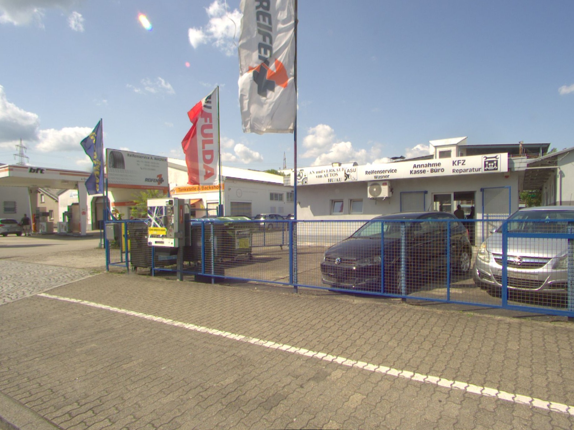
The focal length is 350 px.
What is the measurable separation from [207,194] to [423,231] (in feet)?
92.7

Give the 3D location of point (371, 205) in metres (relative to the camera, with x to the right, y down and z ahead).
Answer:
(3.69, -0.40, 15.22)

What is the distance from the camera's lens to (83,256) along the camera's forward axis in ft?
44.8

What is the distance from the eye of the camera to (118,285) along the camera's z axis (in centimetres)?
759

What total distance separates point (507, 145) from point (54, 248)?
73959 millimetres

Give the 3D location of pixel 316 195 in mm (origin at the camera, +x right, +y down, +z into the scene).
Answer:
(1452, -912, 16787)

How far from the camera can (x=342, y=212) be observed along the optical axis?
16110 mm

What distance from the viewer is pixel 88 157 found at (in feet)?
59.0

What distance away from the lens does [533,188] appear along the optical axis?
49.0m

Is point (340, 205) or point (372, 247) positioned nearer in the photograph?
point (372, 247)

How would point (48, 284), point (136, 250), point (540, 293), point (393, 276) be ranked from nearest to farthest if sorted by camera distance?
point (540, 293), point (393, 276), point (48, 284), point (136, 250)

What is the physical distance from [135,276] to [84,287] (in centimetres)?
117

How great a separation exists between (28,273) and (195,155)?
6.18 m

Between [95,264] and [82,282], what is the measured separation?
3389 mm

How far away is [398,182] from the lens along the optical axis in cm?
1455

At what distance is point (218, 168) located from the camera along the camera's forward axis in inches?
525

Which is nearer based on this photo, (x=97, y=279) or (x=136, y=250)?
(x=97, y=279)

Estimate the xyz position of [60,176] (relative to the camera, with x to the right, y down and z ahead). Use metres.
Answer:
(-16.91, -2.78, 27.53)

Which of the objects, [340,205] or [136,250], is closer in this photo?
[136,250]

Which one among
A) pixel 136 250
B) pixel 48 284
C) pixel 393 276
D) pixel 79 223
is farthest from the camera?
pixel 79 223

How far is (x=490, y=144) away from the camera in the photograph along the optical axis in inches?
2645

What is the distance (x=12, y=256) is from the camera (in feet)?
46.0

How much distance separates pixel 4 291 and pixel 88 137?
12284mm
